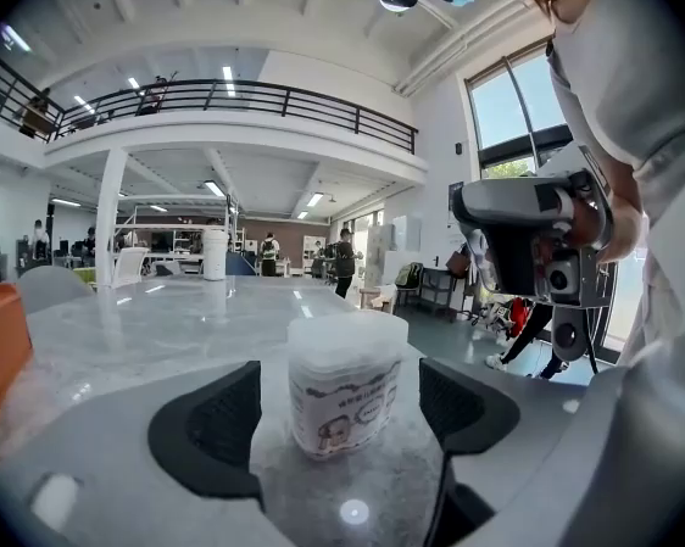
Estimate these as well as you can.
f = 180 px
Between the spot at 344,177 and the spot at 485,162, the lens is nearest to the spot at 485,162.
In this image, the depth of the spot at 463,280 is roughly 2.5 metres.
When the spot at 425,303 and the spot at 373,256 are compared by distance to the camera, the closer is the spot at 425,303.
